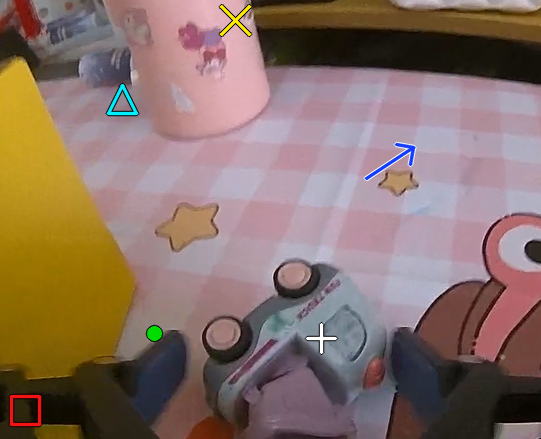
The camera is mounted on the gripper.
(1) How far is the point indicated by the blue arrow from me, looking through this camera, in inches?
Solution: The camera is 9.7 inches from the point indicated by the blue arrow.
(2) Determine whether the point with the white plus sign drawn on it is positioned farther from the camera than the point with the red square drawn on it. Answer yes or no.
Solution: yes
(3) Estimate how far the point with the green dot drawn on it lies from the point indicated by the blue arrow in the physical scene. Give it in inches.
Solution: Around 6.6 inches, point to point.
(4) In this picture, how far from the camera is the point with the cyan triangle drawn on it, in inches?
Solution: Depth: 14.4 inches.
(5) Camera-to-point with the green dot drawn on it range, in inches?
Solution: Close to 7.3 inches.
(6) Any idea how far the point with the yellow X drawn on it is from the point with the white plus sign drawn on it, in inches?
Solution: Just about 8.0 inches.
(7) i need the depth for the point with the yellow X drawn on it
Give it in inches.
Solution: The camera is 10.1 inches from the point with the yellow X drawn on it.
